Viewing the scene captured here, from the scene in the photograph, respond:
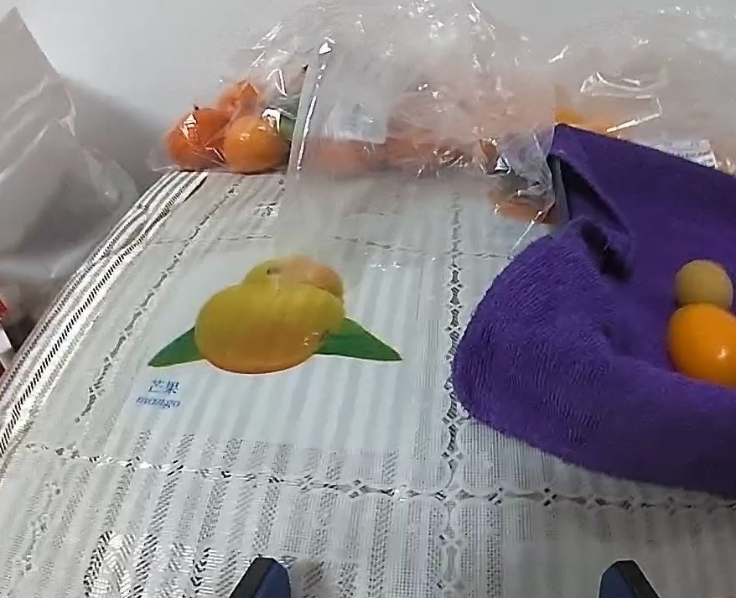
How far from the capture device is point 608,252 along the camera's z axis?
0.624ft

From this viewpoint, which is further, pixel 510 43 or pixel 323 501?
pixel 510 43

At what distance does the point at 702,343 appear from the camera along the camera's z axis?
144mm

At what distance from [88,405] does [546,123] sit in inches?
9.96

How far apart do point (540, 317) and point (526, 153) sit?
14.1 centimetres

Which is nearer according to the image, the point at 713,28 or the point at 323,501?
the point at 323,501

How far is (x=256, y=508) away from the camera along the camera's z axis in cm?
12.9

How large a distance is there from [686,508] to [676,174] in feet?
0.70

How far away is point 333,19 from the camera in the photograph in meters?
0.27

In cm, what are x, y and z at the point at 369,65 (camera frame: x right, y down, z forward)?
(-0.4, -13.0, 26.5)

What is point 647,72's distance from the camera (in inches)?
10.83

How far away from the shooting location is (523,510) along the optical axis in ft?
0.41

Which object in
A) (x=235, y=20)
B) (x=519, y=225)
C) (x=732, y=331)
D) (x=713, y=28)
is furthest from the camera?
(x=235, y=20)

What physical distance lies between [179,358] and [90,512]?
0.208 ft

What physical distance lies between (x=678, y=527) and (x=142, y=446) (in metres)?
0.17

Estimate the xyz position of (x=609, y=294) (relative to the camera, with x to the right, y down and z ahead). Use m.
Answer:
(0.068, -0.004, 0.136)

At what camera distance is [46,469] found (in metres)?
0.14

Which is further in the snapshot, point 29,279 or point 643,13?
point 29,279

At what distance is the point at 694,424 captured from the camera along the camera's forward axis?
0.380 feet

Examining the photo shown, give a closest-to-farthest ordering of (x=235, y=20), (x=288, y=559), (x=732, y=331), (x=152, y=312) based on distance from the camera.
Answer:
(x=288, y=559)
(x=732, y=331)
(x=152, y=312)
(x=235, y=20)

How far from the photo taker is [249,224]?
0.25 metres

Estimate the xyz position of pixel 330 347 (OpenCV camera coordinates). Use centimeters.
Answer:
(-1.3, 1.6, 17.7)

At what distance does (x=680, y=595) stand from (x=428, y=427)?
0.09m
